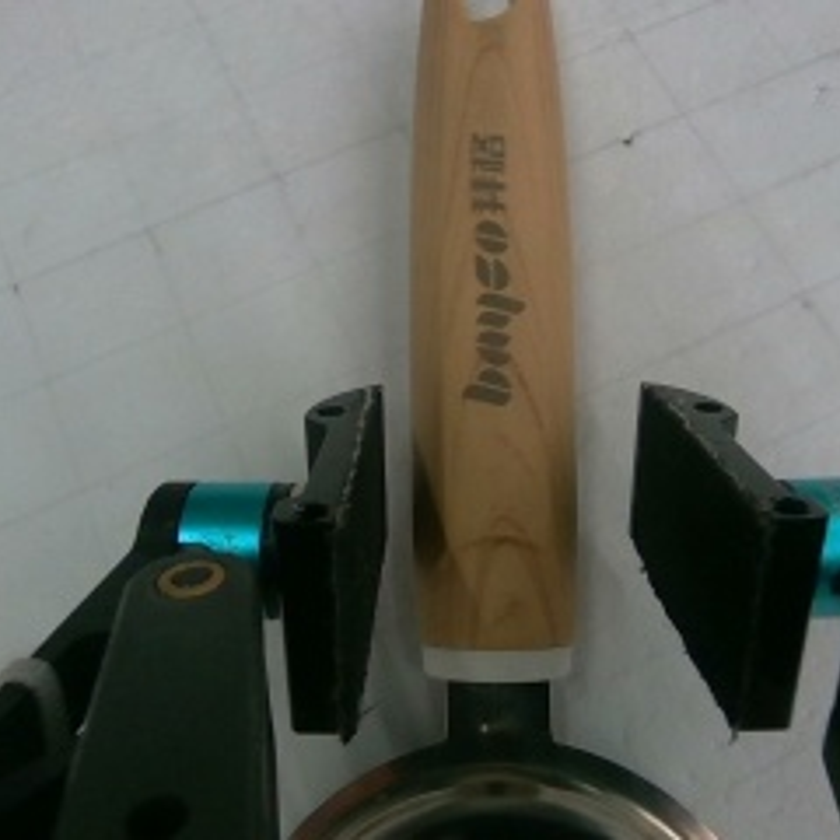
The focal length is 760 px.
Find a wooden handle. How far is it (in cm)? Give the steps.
Pixel: (491, 264)
Edge pixels: (414, 341), (572, 341)
Size in the image = 572 - 414 = 158 px
Real size ≈ 2.2 cm
Distance = focal length · real size / size in the image = 760 · 2.2 / 158 = 10.6 cm
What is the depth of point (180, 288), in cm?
12.9
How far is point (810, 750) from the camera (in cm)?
10.6
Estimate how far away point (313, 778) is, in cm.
10.6
